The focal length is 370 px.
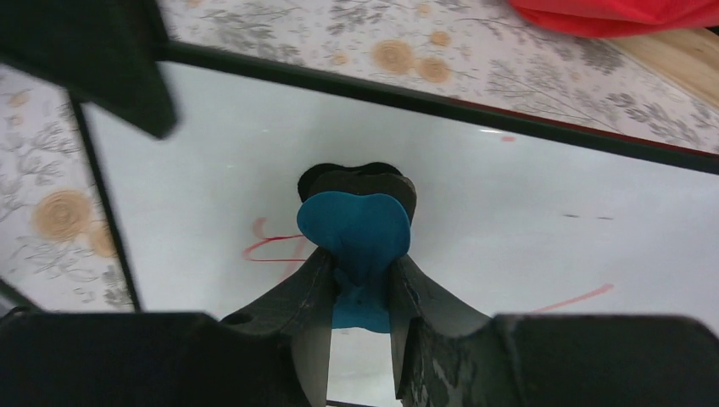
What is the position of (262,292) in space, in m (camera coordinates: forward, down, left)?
(0.168, 0.039, 0.046)

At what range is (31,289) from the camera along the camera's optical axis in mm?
254

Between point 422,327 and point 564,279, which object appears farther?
point 564,279

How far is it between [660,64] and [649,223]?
363mm

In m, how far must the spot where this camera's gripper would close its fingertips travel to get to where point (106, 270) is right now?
0.219

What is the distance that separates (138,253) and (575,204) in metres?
0.173

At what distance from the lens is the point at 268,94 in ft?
0.372

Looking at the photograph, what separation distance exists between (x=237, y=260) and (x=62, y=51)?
3.60 inches

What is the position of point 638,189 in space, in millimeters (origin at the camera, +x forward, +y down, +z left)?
(120, -6, -91)

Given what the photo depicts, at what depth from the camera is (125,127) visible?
0.123 metres

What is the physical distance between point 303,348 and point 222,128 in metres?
0.082

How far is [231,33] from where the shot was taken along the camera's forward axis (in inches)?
13.13

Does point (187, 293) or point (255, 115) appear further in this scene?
point (187, 293)

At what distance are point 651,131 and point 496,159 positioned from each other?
35.4 cm

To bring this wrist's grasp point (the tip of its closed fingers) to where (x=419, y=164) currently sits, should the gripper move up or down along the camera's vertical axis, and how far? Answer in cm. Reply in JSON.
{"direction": "up", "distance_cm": 3.2}

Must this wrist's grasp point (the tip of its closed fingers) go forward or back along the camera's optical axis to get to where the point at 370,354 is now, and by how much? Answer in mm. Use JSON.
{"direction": "forward", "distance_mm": 45}

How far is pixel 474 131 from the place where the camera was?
117 millimetres

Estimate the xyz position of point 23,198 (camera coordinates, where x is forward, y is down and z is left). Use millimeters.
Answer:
(270, -7, 252)

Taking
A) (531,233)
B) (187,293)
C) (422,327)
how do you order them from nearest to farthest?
(422,327), (531,233), (187,293)

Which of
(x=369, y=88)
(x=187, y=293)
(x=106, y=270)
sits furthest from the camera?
(x=106, y=270)

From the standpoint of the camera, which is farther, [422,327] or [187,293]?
[187,293]

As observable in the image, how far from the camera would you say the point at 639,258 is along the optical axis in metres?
0.136

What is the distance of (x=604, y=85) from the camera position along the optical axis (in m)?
0.375

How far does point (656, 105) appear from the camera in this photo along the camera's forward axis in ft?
1.237

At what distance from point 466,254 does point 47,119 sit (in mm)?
337

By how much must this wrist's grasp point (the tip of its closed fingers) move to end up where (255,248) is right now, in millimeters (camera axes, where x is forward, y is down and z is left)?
(2, -1, 43)

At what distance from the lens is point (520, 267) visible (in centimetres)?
14.4
